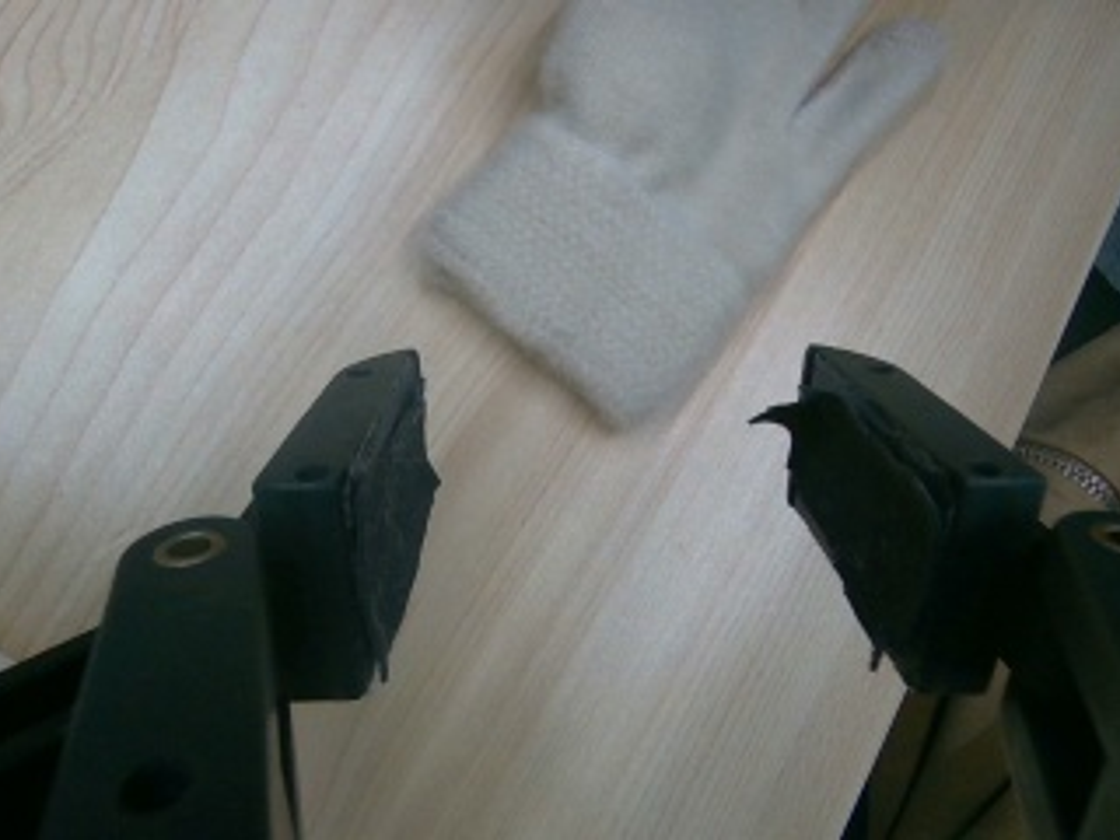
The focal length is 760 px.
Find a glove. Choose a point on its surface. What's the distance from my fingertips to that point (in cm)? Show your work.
Where the fingertips would meet: at (629, 463), depth ≈ 11.2 cm
Glove: at (607, 239), depth ≈ 18.9 cm
Ahead = object depth - fingertip depth = 18.9 - 11.2 = 7.7 cm
Right of the fingertips ≈ 0.2 cm
Down from the fingertips ≈ -5.1 cm
Total distance = √(ahead² + right² + down²) = √(7.7² + 0.2² + (-5.1)²) = 9.2 cm
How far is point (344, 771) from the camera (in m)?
0.172
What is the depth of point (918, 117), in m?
0.239
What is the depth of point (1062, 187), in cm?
24.4
